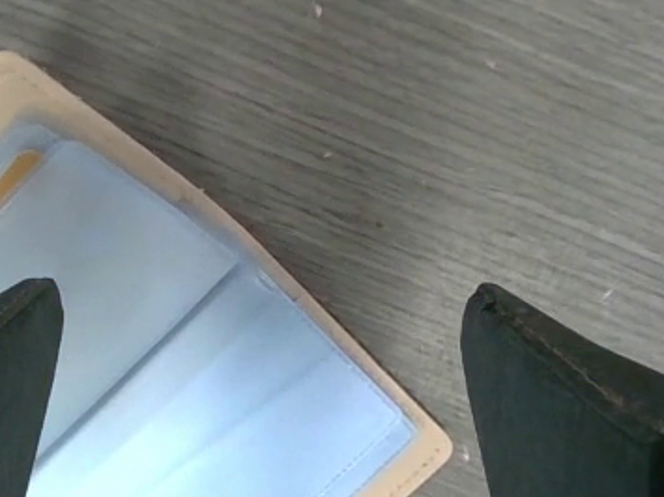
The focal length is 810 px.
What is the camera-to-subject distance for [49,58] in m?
0.195

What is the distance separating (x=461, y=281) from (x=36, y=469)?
0.387 feet

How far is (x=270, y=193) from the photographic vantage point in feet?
0.669

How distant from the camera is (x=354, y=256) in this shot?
0.208 meters

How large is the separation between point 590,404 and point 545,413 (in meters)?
0.015

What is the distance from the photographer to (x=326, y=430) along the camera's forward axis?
20.7cm

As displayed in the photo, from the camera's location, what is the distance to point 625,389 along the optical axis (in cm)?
9.6

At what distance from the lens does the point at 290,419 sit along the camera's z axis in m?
0.205

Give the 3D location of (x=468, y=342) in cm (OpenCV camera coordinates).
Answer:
(2.4, 1.7, 14.8)

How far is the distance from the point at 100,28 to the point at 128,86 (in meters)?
0.016

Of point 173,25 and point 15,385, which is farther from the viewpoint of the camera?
point 173,25

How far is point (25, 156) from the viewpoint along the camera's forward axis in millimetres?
160

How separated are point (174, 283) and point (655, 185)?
122 mm

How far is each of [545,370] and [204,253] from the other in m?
0.102

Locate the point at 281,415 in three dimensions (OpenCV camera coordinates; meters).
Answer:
(-0.013, 0.042, 0.205)

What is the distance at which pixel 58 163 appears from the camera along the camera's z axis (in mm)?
166

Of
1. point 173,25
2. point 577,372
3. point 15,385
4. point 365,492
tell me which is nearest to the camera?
point 577,372

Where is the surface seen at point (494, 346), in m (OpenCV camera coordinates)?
(0.025, 0.015, 0.131)

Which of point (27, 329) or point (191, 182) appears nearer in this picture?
point (27, 329)

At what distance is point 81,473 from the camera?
204mm

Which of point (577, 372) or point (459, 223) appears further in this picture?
point (459, 223)

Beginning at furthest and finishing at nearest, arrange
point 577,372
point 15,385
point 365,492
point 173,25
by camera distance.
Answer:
point 365,492
point 173,25
point 15,385
point 577,372

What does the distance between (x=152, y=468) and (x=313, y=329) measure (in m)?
0.054
